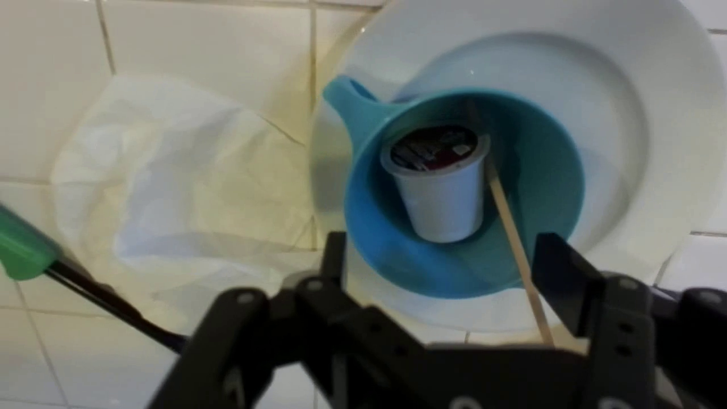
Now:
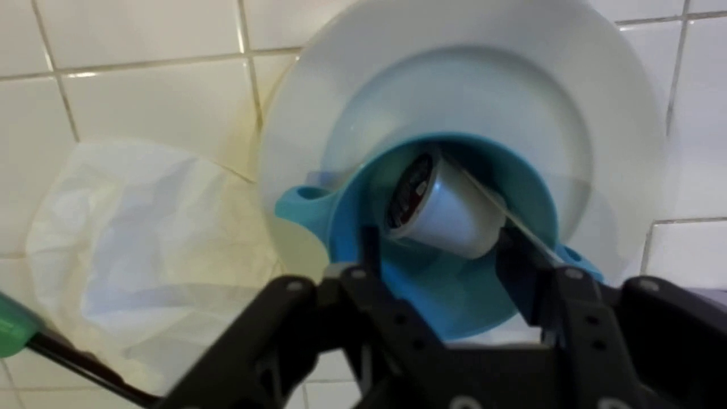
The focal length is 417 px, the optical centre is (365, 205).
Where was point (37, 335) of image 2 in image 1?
[56, 263]
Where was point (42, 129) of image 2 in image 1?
[76, 55]
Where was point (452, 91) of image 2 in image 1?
[522, 78]
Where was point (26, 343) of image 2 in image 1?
[44, 270]
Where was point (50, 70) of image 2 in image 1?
out of view
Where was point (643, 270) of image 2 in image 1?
[660, 272]
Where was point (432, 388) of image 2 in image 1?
on the gripper
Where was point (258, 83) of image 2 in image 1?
[317, 39]
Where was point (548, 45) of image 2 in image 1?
[634, 45]
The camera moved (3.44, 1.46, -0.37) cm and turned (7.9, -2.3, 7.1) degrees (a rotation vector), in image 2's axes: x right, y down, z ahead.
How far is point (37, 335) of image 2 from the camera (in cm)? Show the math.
Same point in image 1: (56, 263)
Lens distortion: small
With the camera's turn undone = (56, 263) rotated by (-7.9, 2.3, -7.1) degrees = (84, 358)
Parallax in x = 84 - 37 = 47 px
Pixels from centre = 84 - 365 = -281 px
Depth = (focal length × move right - pixels from centre × move ahead) / parallax = (417 × 3.44 - (-281) × (-0.37)) / 47 = (1434.48 - 103.97) / 47 = 1330.51 / 47 = 28.3 cm
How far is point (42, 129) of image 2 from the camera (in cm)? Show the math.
Same point in image 1: (76, 55)
Lens distortion: small
With the camera's turn undone = (76, 55) rotated by (-7.9, 2.3, -7.1) degrees = (97, 153)
Parallax in x = 97 - 42 = 55 px
Pixels from centre = 97 - 365 = -268 px
Depth = (focal length × move right - pixels from centre × move ahead) / parallax = (417 × 3.44 - (-268) × (-0.37)) / 55 = (1434.48 - 99.16) / 55 = 1335.32 / 55 = 24.3 cm
